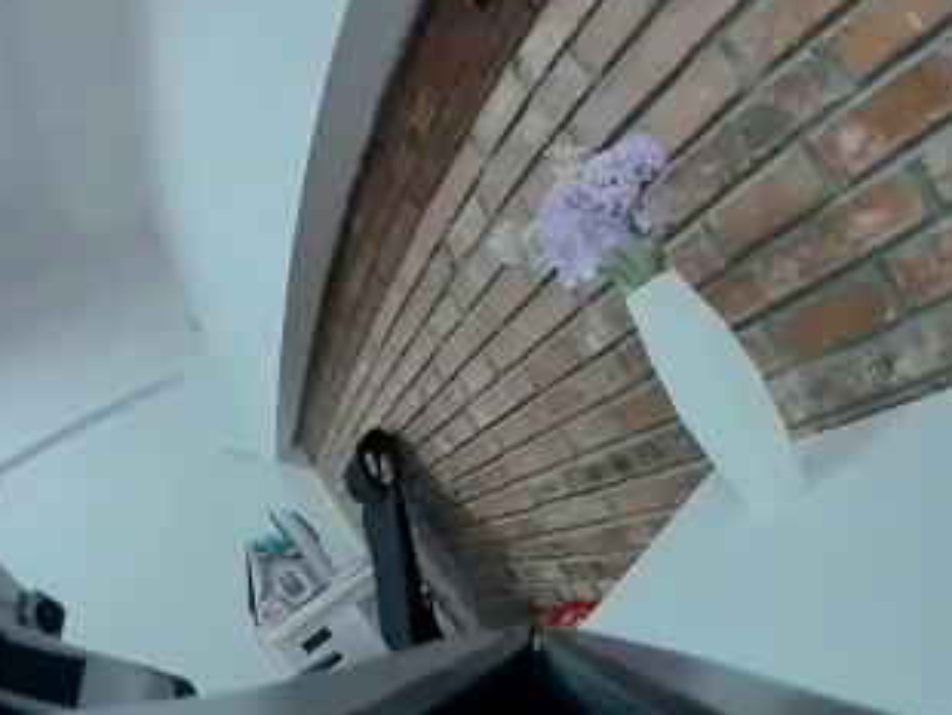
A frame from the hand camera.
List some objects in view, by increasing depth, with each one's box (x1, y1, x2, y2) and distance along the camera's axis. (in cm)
purple flower bouquet: [537, 135, 666, 292], 31.3 cm
white vase: [626, 270, 802, 512], 36.0 cm

